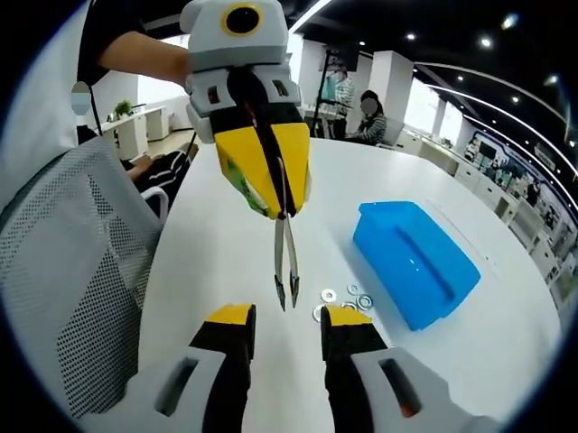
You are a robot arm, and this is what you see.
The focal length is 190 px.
Operator: Which object, the spot at pixel (304,173) or the spot at pixel (179,127), has more distance to the camera?
Robot: the spot at pixel (179,127)
Operator: Does the spot at pixel (318,179) lie farther from the camera than the spot at pixel (262,372)?
Robot: yep
Operator: The spot at pixel (375,340) is less than 3 centimetres from camera, true?
Robot: nope
Operator: Work out how far the spot at pixel (407,85) is from the camera's viewpoint. Answer in cm.
Robot: 290.1 centimetres
Operator: distance from camera to the spot at pixel (201,227)? Answer in cm.
Robot: 23.1 centimetres
